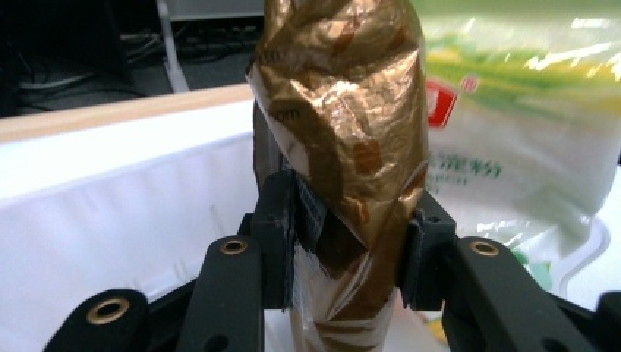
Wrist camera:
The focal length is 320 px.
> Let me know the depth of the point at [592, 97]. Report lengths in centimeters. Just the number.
8.5
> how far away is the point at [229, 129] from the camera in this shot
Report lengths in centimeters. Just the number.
28.9
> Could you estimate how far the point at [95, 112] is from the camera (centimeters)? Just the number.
30.8
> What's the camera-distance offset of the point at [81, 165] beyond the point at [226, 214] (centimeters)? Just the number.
6.7
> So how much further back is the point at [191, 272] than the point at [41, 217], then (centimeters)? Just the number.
6.7
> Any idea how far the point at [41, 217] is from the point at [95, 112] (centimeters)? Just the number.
23.0
